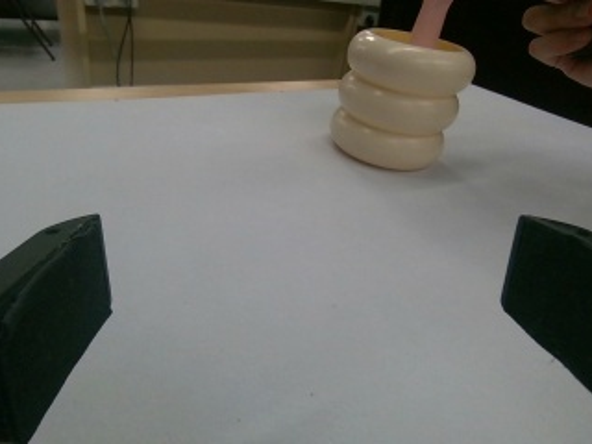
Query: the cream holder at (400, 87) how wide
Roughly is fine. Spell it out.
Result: Ten centimetres
